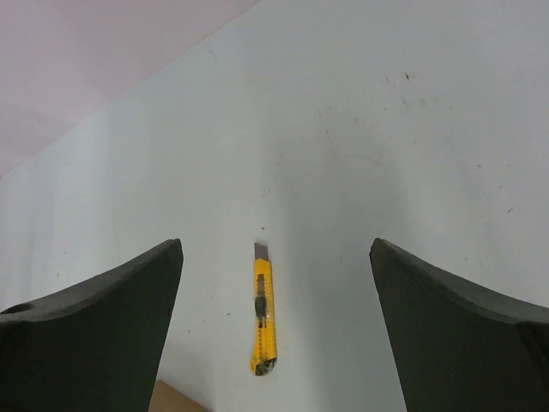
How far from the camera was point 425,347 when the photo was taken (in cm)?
9.5

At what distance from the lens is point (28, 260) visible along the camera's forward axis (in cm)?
67.8

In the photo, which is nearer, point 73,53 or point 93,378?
point 93,378

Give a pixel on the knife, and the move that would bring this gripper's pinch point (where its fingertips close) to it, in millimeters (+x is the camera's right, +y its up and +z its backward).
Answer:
[263, 300], offset (-16, -89, -234)

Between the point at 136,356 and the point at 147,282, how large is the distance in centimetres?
2.3

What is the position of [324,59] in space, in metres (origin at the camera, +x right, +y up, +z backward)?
(0.059, 0.191, -0.429)

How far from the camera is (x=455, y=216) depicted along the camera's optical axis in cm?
31.6

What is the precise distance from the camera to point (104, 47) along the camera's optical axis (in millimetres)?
532

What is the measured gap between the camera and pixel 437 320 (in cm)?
8.8

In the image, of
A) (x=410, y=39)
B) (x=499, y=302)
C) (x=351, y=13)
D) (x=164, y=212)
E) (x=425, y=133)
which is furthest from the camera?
(x=164, y=212)

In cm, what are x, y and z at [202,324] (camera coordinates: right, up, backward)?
(-9.9, -15.0, -43.2)

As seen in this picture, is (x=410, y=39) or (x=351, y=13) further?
(x=351, y=13)

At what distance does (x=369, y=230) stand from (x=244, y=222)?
16.2cm

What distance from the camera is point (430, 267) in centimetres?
10.3

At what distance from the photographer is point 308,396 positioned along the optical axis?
0.346 m

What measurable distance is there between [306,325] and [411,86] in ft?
0.936

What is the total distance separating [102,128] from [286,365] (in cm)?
55.6

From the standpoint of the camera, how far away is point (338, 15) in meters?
0.434
